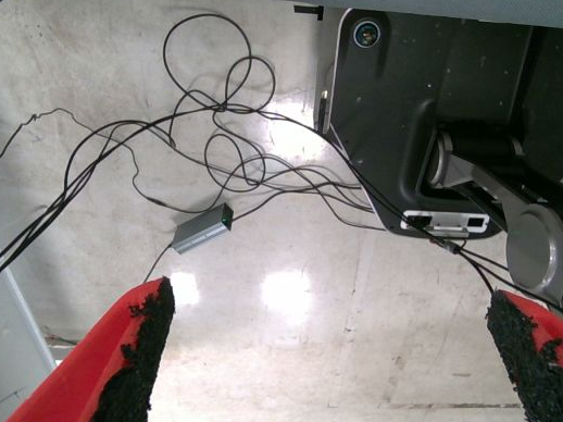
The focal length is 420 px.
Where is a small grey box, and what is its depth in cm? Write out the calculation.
Pixel: (202, 230)
Edge pixels: (169, 245), (233, 212)
Apparent size = √((233 - 169)² + (245 - 212)²) = 72 px
True size ≈ 23.4 cm
Distance = focal length × true size / apparent size = 420 × 23.4 / 72 = 136.5 cm
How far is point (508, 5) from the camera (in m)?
0.20
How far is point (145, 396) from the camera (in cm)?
8.0
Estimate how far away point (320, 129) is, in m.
0.95
